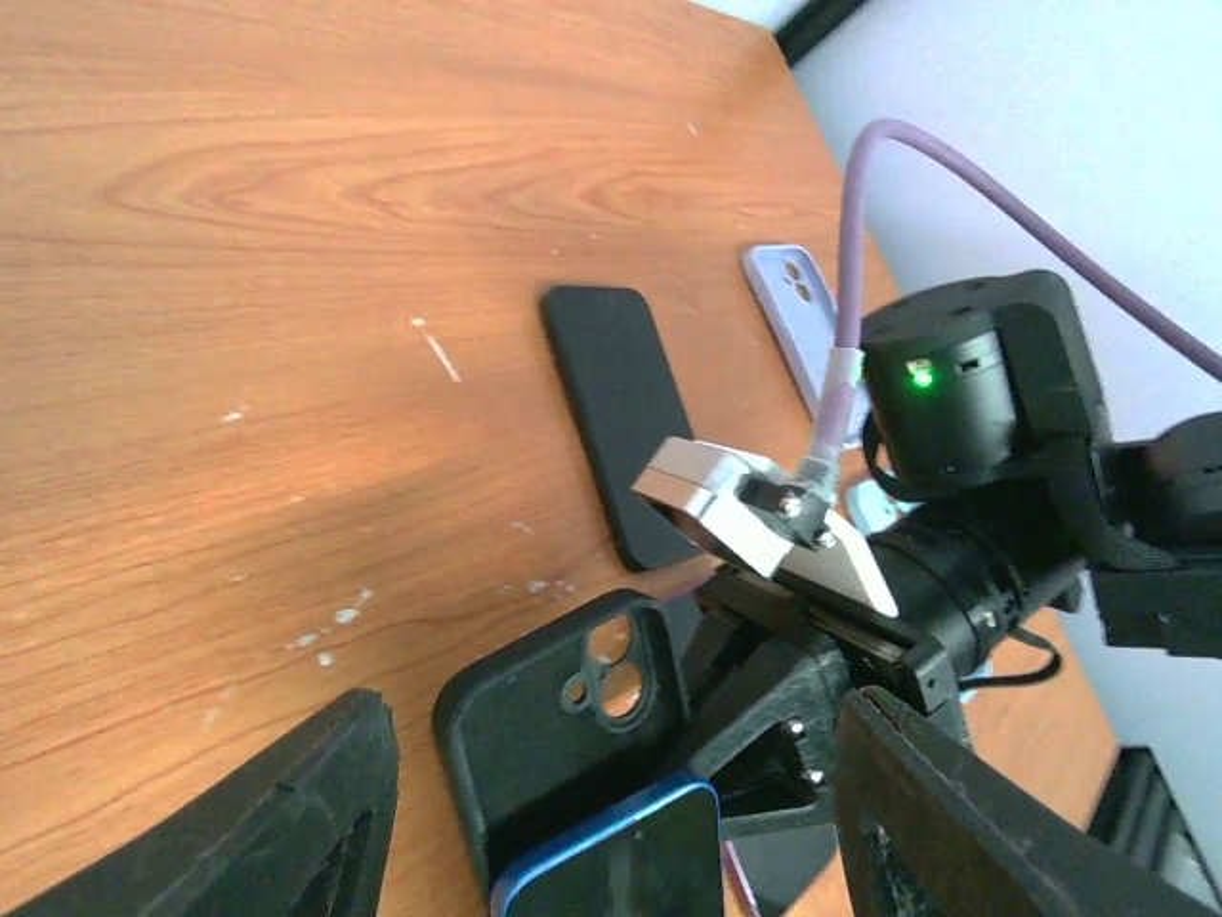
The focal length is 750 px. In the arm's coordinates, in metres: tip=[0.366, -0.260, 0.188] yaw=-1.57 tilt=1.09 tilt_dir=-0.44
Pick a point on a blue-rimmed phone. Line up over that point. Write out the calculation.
Blue-rimmed phone: pixel (642, 858)
Spot straight below the gripper: (231, 804)
Offset right in the image ≈ 0.096 m
Offset up in the image ≈ -0.014 m
Image right, in the arm's axes = (cos(yaw), sin(yaw)) = (cos(-1.57), sin(-1.57)) = (0.001, -1.000)
Image up, in the arm's axes = (-sin(yaw), cos(yaw)) = (1.000, 0.001)
Move = offset right * image right + offset up * image up = 0.096 * (0.001, -1.000) + (-0.014) * (1.000, 0.001) = (-0.014, -0.096) m
Goal = tip + move = (0.366, -0.260) + (-0.014, -0.096) = (0.352, -0.356) m
Distance to move = sqrt((-0.014)^2 + (-0.096)^2) = 0.097 m
Lined up already (within 0.02 m)? 0.097 >= 0.02, so no
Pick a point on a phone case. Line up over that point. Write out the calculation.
Phone case: pixel (537, 759)
Spot straight below the gripper: (231, 804)
Offset right in the image ≈ 0.058 m
Offset up in the image ≈ 0.010 m
Image right, in the arm's axes = (cos(yaw), sin(yaw)) = (cos(-1.57), sin(-1.57)) = (0.001, -1.000)
Image up, in the arm's axes = (-sin(yaw), cos(yaw)) = (1.000, 0.001)
Move = offset right * image right + offset up * image up = 0.058 * (0.001, -1.000) + 0.010 * (1.000, 0.001) = (0.010, -0.058) m
Goal = tip + move = (0.366, -0.260) + (0.010, -0.058) = (0.376, -0.318) m
Distance to move = sqrt(0.010^2 + (-0.058)^2) = 0.059 m
Lined up already (within 0.02 m)? 0.059 >= 0.02, so no
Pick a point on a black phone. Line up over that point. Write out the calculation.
Black phone: pixel (621, 390)
Spot straight below the gripper: (231, 804)
Offset right in the image ≈ 0.139 m
Offset up in the image ≈ 0.195 m
Image right, in the arm's axes = (cos(yaw), sin(yaw)) = (cos(-1.57), sin(-1.57)) = (0.001, -1.000)
Image up, in the arm's axes = (-sin(yaw), cos(yaw)) = (1.000, 0.001)
Move = offset right * image right + offset up * image up = 0.139 * (0.001, -1.000) + 0.195 * (1.000, 0.001) = (0.195, -0.139) m
Goal = tip + move = (0.366, -0.260) + (0.195, -0.139) = (0.561, -0.399) m
Distance to move = sqrt(0.195^2 + (-0.139)^2) = 0.239 m
Lined up already (within 0.02 m)? 0.239 >= 0.02, so no
